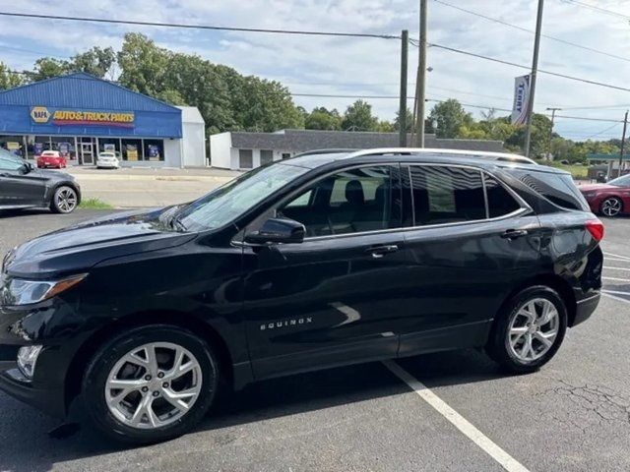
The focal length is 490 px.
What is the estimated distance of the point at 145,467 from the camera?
2.74 metres

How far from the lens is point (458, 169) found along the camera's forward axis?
12.5 ft

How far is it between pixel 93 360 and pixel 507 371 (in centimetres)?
307

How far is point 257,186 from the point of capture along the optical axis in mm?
3645

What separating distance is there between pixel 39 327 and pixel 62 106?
158 ft

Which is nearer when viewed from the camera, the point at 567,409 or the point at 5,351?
the point at 5,351

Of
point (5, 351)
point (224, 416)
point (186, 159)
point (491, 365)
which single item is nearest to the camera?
point (5, 351)

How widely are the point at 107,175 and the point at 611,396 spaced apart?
33392 millimetres

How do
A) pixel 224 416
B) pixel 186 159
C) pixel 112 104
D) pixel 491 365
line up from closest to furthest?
pixel 224 416 → pixel 491 365 → pixel 112 104 → pixel 186 159

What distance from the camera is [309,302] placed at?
124 inches

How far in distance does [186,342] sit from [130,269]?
0.53 metres

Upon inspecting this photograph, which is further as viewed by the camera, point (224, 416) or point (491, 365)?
point (491, 365)

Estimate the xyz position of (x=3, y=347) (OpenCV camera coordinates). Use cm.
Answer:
(-171, 61, 272)

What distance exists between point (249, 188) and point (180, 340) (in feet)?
4.28

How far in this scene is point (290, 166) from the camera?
372cm

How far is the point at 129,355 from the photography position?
2.81 metres

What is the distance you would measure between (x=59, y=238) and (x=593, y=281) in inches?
164

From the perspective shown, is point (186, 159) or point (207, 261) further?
point (186, 159)

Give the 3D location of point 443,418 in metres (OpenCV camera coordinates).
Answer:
(0.86, 1.22, 3.31)

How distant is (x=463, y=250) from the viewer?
361 cm

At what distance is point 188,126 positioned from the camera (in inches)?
2104

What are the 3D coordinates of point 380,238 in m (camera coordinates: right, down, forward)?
(0.45, 0.02, 3.38)

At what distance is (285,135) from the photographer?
195 feet
